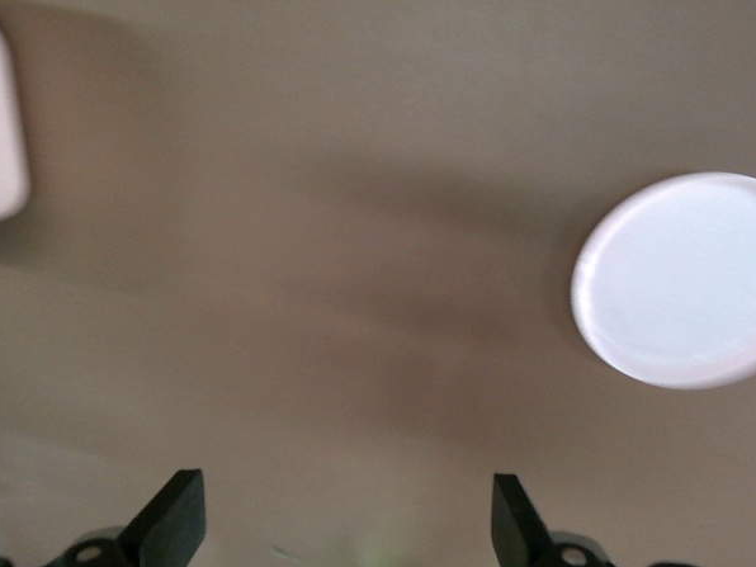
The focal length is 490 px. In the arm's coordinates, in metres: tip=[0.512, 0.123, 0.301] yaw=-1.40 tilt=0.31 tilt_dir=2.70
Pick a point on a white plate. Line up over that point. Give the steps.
White plate: at (679, 286)
Spot straight below the gripper: (430, 252)
Error right in the picture ≈ 0.215 m
Error up in the picture ≈ -0.022 m
Picture right, in the arm's axes = (cos(yaw), sin(yaw)) = (cos(-1.40), sin(-1.40)) = (0.170, -0.985)
Picture up, in the arm's axes = (-sin(yaw), cos(yaw)) = (0.985, 0.170)
Move = error right × picture right + error up × picture up = 0.215 × (0.170, -0.985) + (-0.022) × (0.985, 0.170) = (0.015, -0.216) m
New position = tip + move = (0.512, 0.123) + (0.015, -0.216) = (0.527, -0.093) m
Distance to move = √(0.015² + (-0.216)²) = 0.217 m
Lined up before the move (within 0.02 m)? 0.217 ≥ 0.02, so no
